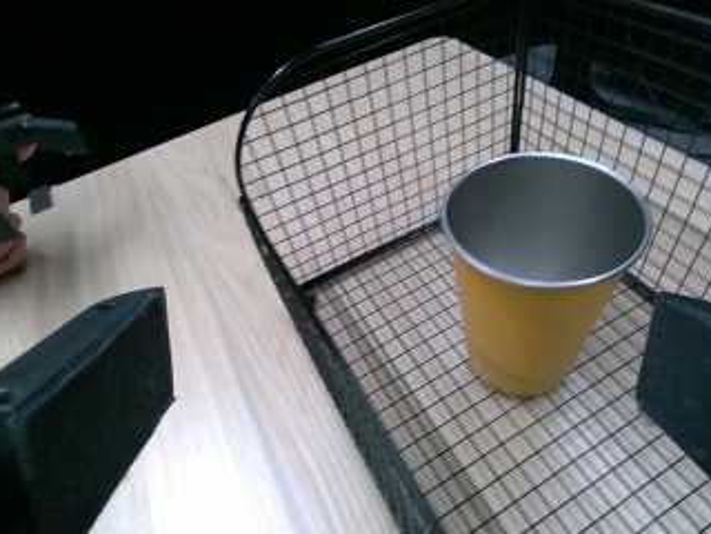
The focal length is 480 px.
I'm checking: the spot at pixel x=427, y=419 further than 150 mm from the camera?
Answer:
Yes.
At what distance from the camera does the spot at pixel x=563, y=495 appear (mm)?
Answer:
240
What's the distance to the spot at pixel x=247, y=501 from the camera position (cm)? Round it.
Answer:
26
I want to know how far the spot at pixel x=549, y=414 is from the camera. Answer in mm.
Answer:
268
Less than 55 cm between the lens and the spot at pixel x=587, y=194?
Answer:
Yes.
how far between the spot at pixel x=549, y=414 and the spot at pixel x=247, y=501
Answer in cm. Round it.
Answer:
17
